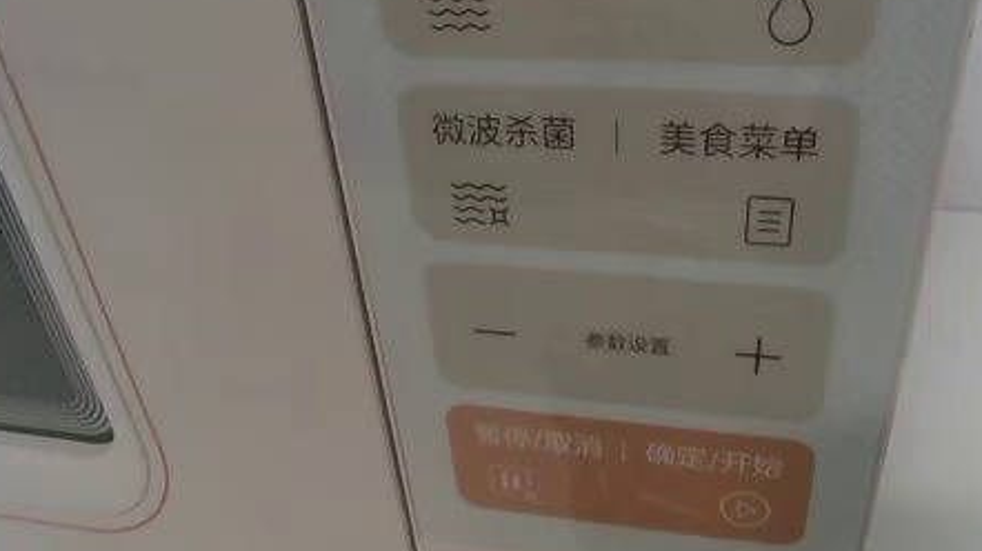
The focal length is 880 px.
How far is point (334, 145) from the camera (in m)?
0.119
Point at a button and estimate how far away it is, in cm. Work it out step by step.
Pixel: (687, 345)
Endpoints: (432, 327), (827, 356)
Apparent size = √((827 − 432)² + (356 − 327)²) = 396 px
Physical size ≈ 5.8 cm
Depth = focal length × physical size / apparent size = 880 × 5.8 / 396 = 12.9 cm
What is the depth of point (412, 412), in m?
0.144
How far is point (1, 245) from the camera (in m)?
0.150
